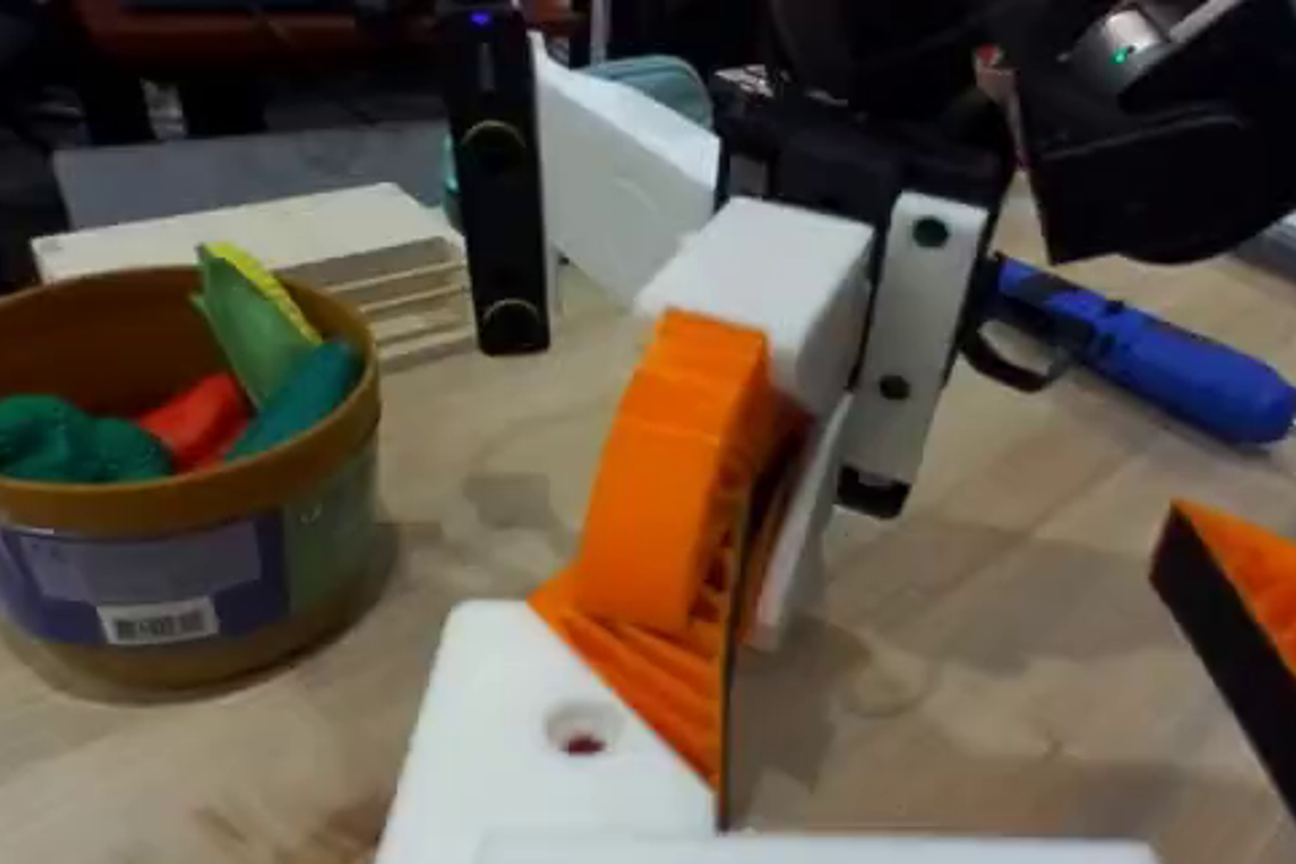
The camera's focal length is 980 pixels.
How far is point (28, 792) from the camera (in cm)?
29.9
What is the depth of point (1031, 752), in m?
0.362
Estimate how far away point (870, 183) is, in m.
0.205
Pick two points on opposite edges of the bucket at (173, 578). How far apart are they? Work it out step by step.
Real size ≈ 15.2 cm
Opposite edges: (136, 272), (136, 682)
Size in pixels = 682 - 272 = 410 px
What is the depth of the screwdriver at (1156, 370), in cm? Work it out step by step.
Real size ≈ 4.3 cm
Opposite edges: (1143, 397), (1178, 328)
Size in pixels = √((1178 - 1143)² + (397 - 328)²) = 77 px
Distance = focal length · real size / size in pixels = 980 · 4.3 / 77 = 54.7 cm
